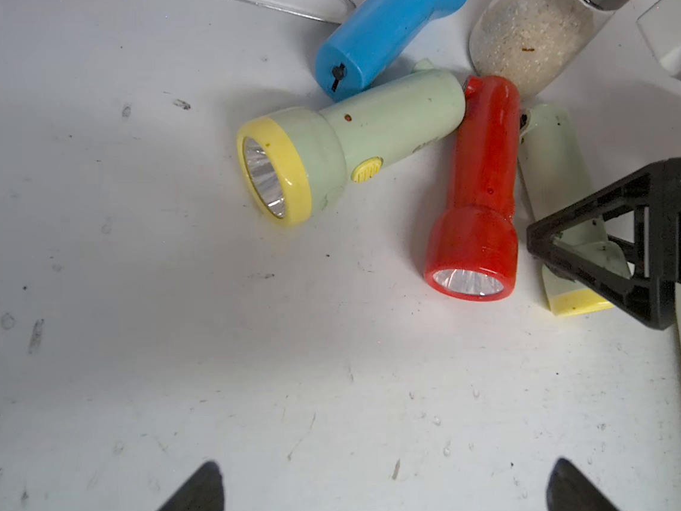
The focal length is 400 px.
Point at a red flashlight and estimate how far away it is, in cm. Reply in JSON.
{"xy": [471, 251], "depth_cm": 18.8}
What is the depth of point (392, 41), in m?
0.208
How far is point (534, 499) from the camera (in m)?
0.215
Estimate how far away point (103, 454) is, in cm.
15.1
